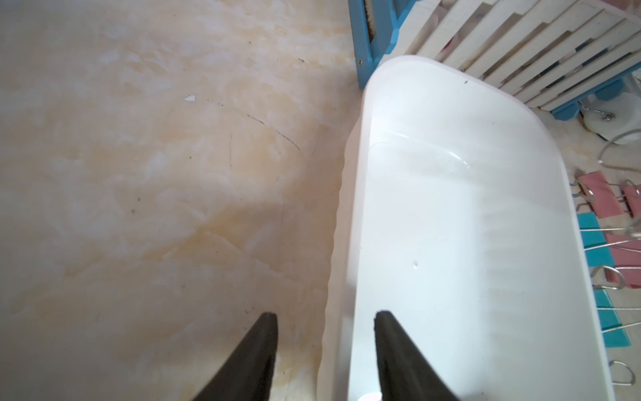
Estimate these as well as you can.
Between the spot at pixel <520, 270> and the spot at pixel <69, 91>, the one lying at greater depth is the spot at pixel <520, 270>.
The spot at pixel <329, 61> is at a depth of twenty-one centimetres.
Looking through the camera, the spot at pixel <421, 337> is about seventeen centimetres away.
